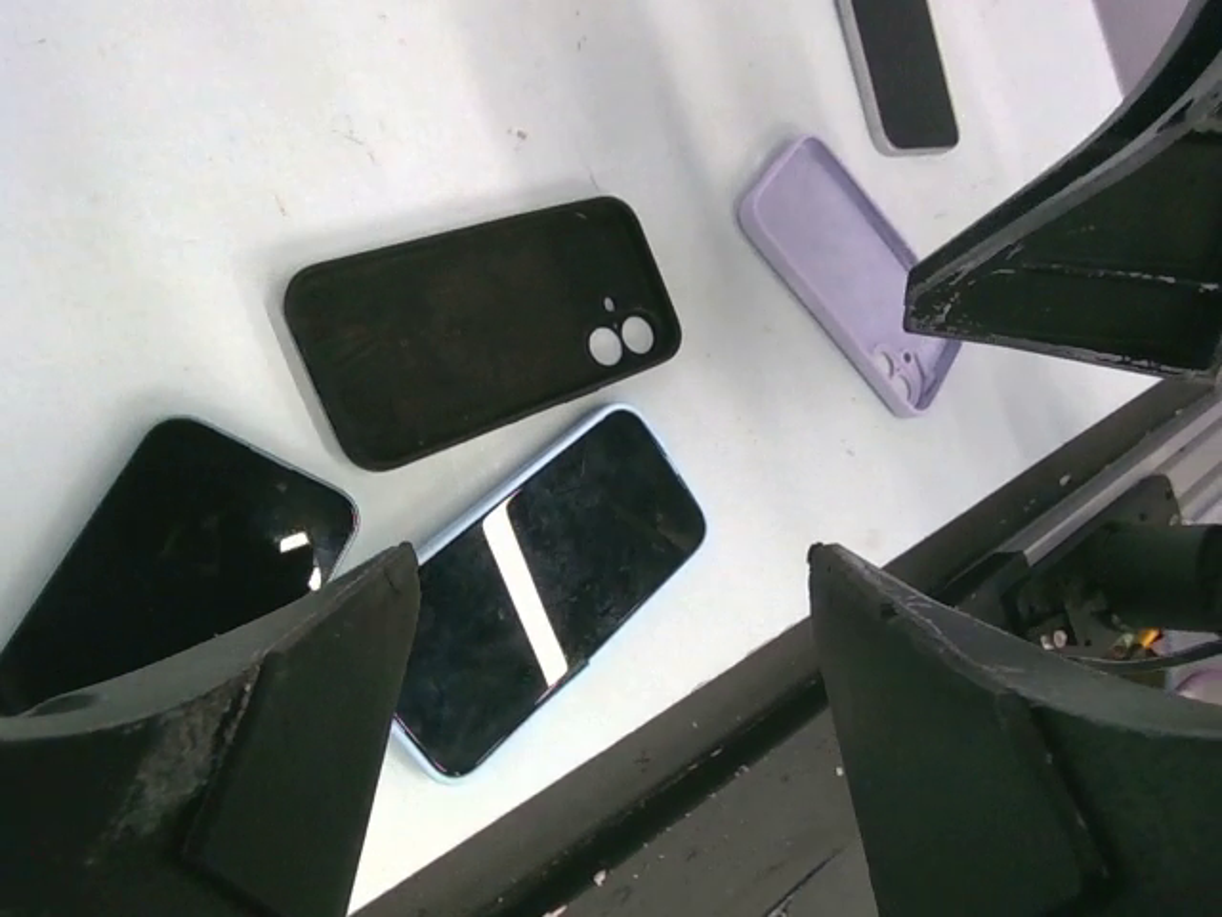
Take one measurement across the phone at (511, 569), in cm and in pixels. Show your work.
Physical size ≈ 7.2 cm
Edge pixels: (464, 519), (591, 654)
Apparent size = √((591 - 464)² + (654 - 519)²) = 185 px
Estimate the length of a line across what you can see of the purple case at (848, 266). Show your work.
Physical size ≈ 15.2 cm
Edge pixels: (768, 170), (942, 379)
Apparent size = √((942 - 768)² + (379 - 170)²) = 272 px
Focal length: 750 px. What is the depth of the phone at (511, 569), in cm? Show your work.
Distance from the camera = focal length × physical size / apparent size = 750 × 7.2 / 185 = 29.2 cm
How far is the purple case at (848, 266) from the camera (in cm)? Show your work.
Distance from the camera = focal length × physical size / apparent size = 750 × 15.2 / 272 = 41.9 cm
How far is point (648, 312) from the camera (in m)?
0.329
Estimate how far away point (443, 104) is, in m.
0.298
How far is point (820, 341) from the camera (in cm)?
38.4
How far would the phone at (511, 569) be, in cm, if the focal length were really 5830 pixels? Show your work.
Distance from the camera = focal length × physical size / apparent size = 5830 × 7.2 / 185 = 226.9 cm
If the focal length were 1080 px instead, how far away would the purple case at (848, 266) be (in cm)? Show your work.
Distance from the camera = focal length × physical size / apparent size = 1080 × 15.2 / 272 = 60.4 cm
